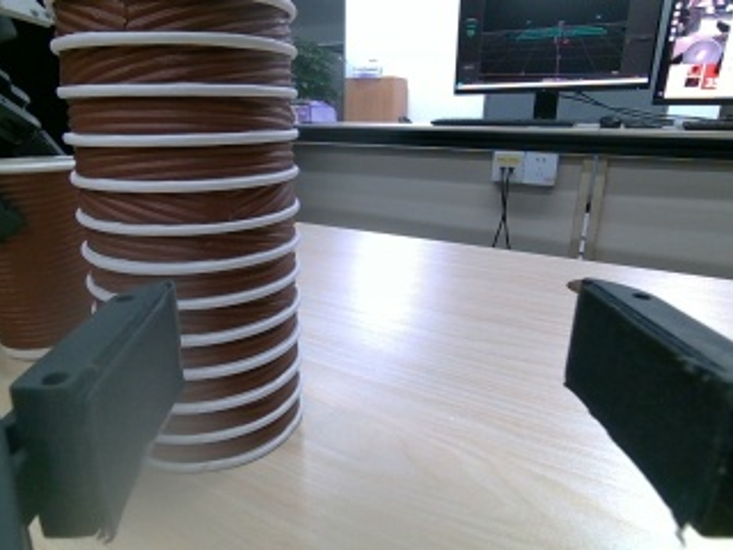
Q1. Less than 70 centimetres between the lens and the point at (585, 138)? (Y/N)
A1. N

Q2. closer to camera: the point at (347, 415) or the point at (470, 292)?
A2. The closer one is the point at (347, 415).

Q3. What's the camera's distance to the point at (182, 179)?
A3. I'd say 15.9 centimetres.

Q4. Which of the point at (550, 118) and the point at (390, 388) is at the greater distance from the camera?
A4. The more distant is the point at (550, 118).

Q5. Could you estimate how far the point at (603, 525) is from the camera?
A5. 17.8 centimetres, roughly.

Q6. How far is the point at (603, 525) located from the point at (585, 138)?
A6. Roughly 116.4 centimetres.

Q7. How far is the point at (550, 118) away from the point at (470, 292)?
A7. Just about 156.7 centimetres.

